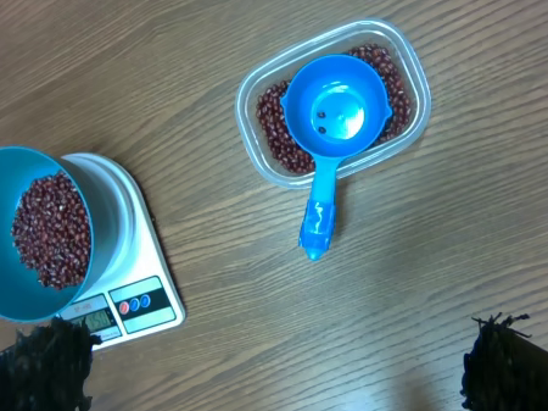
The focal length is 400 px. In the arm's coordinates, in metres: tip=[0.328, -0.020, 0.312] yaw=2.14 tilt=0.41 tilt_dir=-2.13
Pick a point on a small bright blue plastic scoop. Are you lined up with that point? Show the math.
Small bright blue plastic scoop: at (334, 100)
Going straight down, the gripper lands at: (342, 212)
Error right in the image ~ -0.007 m
Error up in the image ~ 0.109 m
Image right, in the arm's axes = (cos(yaw), sin(yaw)) = (cos(2.14), sin(2.14)) = (-0.539, 0.842)
Image up, in the arm's axes = (-sin(yaw), cos(yaw)) = (-0.842, -0.539)
Move = error right * image right + error up * image up = -0.007 * (-0.539, 0.842) + 0.109 * (-0.842, -0.539) = (-0.088, -0.065) m
New position = tip + move = (0.328, -0.020) + (-0.088, -0.065) = (0.240, -0.085) m
Length of the move = sqrt((-0.088)**2 + (-0.065)**2) = 0.109 m
Lined up (within 0.02 m)? 0.109 >= 0.02, so no
